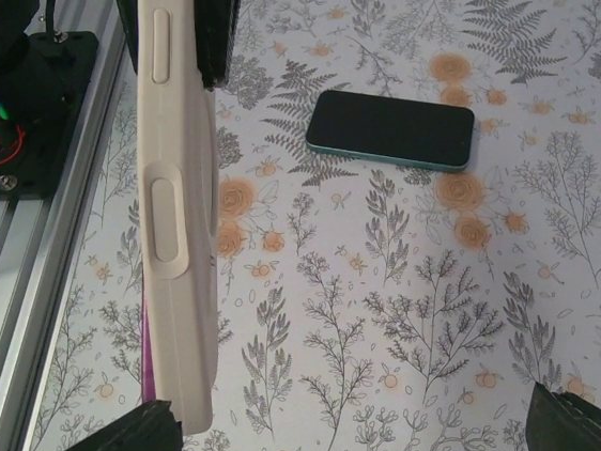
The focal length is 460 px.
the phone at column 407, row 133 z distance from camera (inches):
16.2
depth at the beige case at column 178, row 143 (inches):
4.2
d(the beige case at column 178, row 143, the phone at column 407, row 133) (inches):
13.0
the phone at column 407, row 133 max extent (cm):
14.6
